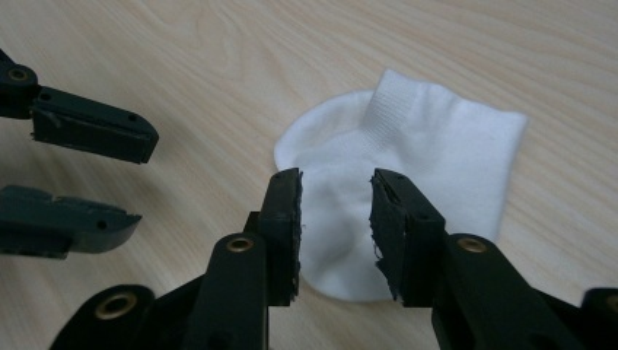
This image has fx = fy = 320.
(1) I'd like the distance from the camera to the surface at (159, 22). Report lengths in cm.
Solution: 19.9
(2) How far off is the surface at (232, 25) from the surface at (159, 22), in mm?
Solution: 49
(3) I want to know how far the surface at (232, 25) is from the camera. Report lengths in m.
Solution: 0.192
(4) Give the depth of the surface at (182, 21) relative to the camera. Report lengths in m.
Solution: 0.197
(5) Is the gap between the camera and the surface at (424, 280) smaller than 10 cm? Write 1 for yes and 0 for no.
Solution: 1
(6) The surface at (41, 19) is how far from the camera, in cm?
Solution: 21.0
